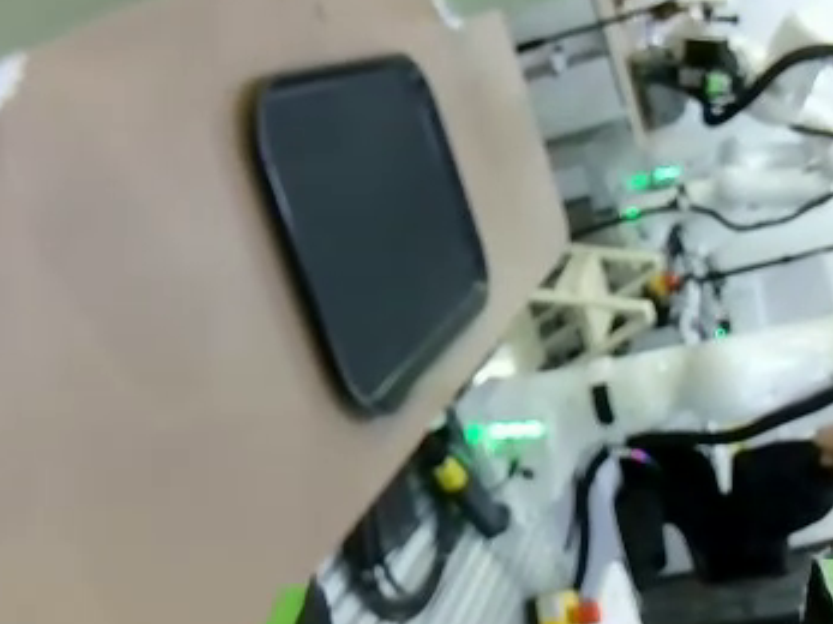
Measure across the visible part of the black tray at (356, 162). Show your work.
Actual span ~ 26.1 cm
Edges: (323, 68), (424, 371)
Span in pixels = sqrt((424 - 323)**2 + (371 - 68)**2) = 319 px
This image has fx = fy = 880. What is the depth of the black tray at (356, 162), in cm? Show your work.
Depth = focal length * actual span / span in pixels = 880 * 26.1 / 319 = 72.0 cm
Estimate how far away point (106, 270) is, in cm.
42.2
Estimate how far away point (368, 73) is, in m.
0.76
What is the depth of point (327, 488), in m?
0.57
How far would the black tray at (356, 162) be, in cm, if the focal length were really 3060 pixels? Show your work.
Depth = focal length * actual span / span in pixels = 3060 * 26.1 / 319 = 250.4 cm
